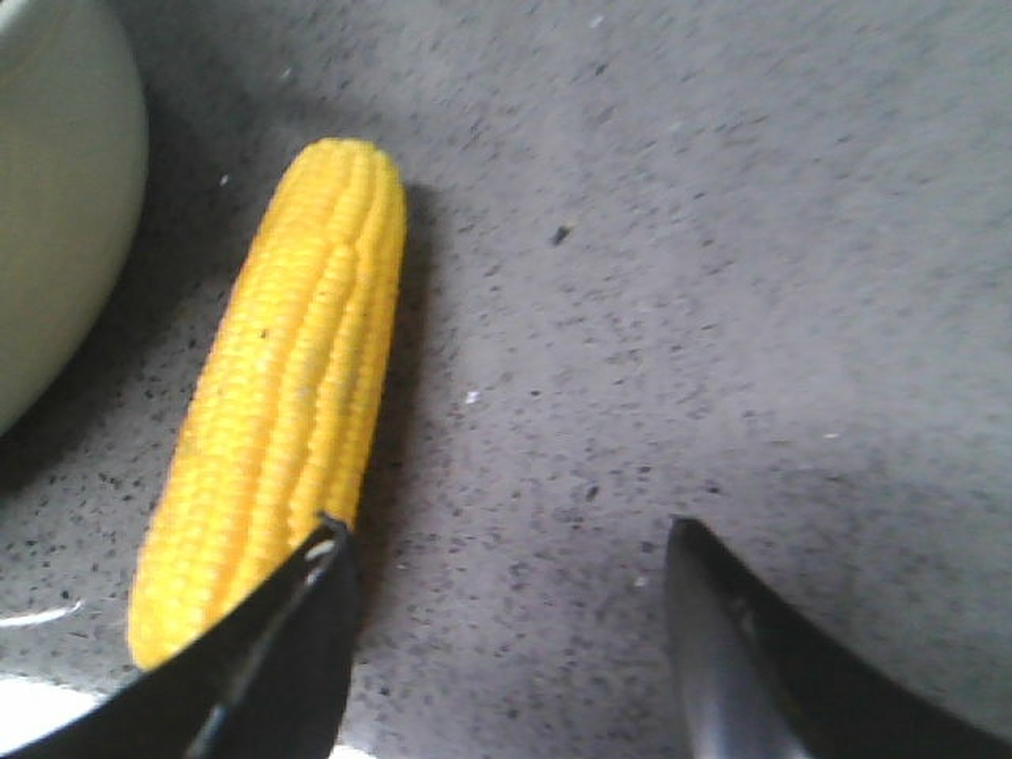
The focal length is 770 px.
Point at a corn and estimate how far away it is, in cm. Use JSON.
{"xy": [275, 435], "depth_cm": 18.5}
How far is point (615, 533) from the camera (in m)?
0.22
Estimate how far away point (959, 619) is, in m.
0.21
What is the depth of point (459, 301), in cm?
24.6
